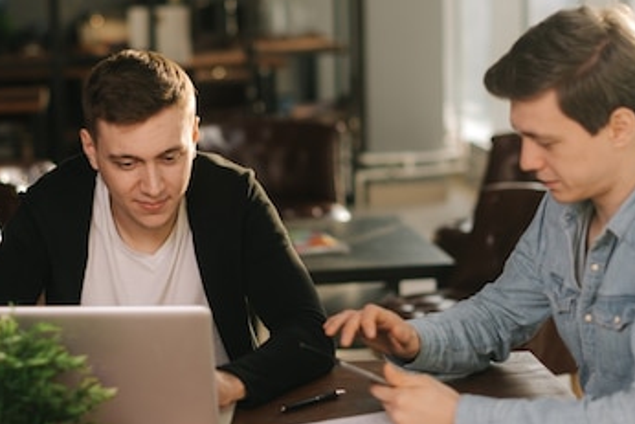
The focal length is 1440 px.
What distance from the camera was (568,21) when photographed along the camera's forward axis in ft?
7.29

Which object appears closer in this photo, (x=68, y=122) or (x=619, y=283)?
(x=619, y=283)

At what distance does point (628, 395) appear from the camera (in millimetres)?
2083

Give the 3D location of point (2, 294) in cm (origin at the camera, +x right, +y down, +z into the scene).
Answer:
(-62, 16, 282)

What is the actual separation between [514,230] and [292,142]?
2020 mm

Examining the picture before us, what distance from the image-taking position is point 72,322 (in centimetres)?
212

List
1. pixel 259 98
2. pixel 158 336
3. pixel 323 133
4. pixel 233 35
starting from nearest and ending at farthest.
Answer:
pixel 158 336, pixel 323 133, pixel 259 98, pixel 233 35

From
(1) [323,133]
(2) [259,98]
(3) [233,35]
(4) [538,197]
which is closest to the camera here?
(4) [538,197]

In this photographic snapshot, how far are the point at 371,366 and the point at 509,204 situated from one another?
83.0 inches

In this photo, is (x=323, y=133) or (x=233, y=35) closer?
(x=323, y=133)

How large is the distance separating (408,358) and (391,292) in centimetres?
289

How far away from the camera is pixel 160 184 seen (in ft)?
8.77

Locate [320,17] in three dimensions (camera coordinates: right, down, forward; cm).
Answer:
(3, -195, 1448)

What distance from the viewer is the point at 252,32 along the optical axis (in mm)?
9432

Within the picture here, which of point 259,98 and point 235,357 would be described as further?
point 259,98

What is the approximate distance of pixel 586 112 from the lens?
7.25 ft

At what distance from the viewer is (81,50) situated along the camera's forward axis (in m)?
11.0

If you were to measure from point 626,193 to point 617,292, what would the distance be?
6.3 inches

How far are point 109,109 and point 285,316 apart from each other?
524mm

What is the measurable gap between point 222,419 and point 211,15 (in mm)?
9364

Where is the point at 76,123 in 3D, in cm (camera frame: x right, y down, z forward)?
(-163, -59, 968)

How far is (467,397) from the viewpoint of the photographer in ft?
7.17

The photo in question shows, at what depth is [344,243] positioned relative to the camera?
193 inches
